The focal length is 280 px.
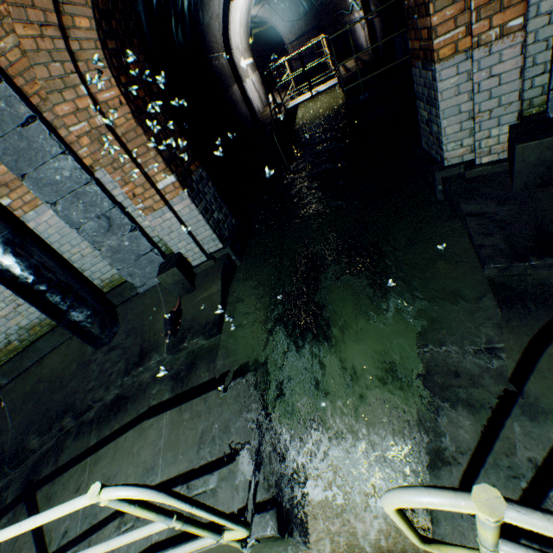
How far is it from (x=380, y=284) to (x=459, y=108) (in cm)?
203

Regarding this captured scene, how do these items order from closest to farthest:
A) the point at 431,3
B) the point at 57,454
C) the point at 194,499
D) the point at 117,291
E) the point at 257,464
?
the point at 194,499 → the point at 257,464 → the point at 431,3 → the point at 57,454 → the point at 117,291

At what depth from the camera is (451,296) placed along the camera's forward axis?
8.35ft

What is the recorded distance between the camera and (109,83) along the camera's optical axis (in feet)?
10.3

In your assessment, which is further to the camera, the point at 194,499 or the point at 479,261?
the point at 479,261

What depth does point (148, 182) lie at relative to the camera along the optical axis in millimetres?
3666

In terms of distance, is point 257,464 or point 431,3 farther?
point 431,3

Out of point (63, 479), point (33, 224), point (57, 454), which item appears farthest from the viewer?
point (33, 224)

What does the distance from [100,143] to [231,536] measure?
4037mm

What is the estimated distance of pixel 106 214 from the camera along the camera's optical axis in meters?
3.71

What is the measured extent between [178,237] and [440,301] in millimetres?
3483

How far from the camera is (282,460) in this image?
92.1 inches

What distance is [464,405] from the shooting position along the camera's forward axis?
190 cm

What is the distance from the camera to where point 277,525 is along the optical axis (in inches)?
74.9

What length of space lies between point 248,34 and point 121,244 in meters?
13.5

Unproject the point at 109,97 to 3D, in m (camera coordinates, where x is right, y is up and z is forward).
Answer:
(-1.94, 2.08, 3.20)

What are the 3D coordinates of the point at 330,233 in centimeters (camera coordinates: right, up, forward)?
(88, 69, 448)

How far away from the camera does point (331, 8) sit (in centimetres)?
1312

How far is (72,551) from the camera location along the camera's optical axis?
2.31 metres

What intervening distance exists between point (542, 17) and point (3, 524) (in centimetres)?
688

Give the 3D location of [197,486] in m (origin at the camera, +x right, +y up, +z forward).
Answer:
(-0.64, -1.71, 2.25)

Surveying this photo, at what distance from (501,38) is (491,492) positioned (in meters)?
3.40

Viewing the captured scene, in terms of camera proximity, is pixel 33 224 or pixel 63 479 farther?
pixel 33 224
